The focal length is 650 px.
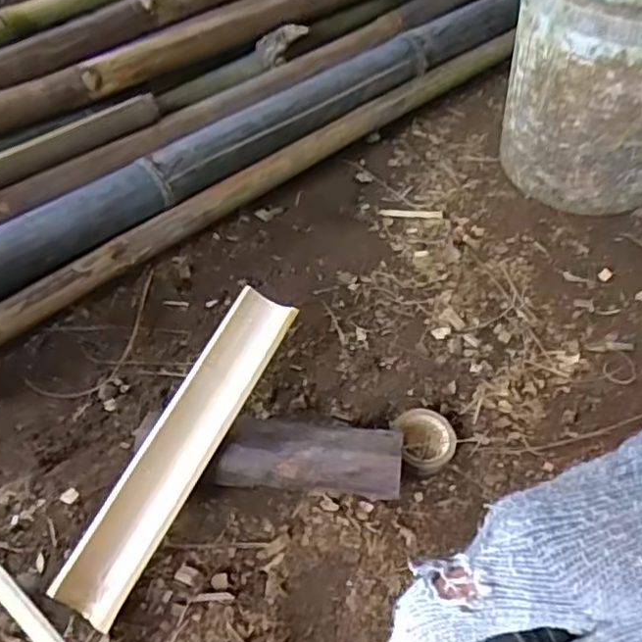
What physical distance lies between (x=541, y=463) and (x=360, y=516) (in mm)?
214

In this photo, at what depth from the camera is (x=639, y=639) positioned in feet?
0.628

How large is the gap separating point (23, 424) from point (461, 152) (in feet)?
2.487

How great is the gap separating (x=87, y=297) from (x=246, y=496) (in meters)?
0.357

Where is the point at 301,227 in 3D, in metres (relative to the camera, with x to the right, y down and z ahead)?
(-0.028, -0.135, 0.952)

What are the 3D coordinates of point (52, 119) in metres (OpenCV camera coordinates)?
(-0.358, -0.269, 0.891)

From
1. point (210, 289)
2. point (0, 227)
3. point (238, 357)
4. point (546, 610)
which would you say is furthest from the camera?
point (210, 289)

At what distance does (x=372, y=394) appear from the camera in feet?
2.510

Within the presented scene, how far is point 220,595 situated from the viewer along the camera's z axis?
612mm

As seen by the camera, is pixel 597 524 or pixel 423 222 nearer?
pixel 597 524

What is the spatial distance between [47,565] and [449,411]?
45.5cm

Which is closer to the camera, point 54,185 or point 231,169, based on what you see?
point 54,185

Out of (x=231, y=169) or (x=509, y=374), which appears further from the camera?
(x=231, y=169)

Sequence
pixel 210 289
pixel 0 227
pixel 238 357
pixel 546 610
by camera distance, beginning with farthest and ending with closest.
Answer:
pixel 210 289 > pixel 0 227 > pixel 238 357 > pixel 546 610

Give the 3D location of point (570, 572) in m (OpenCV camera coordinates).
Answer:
(0.079, 0.080, 0.201)

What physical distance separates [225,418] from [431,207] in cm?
49.1

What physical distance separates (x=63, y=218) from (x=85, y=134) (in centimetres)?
11.4

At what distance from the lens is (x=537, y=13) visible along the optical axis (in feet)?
2.687

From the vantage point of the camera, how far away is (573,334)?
82.8 centimetres

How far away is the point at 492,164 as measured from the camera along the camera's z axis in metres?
1.043

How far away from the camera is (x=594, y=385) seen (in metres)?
0.776

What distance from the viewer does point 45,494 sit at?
0.683m

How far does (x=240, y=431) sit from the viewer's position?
667 millimetres
